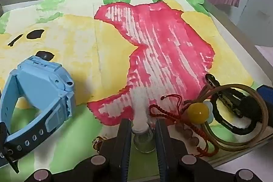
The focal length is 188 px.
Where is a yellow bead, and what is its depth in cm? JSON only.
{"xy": [197, 111], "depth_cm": 13.9}
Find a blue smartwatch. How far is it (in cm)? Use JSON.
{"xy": [36, 96], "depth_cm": 12.1}
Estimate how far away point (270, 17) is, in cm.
99.2
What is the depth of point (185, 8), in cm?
27.7
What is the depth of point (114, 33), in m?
0.228
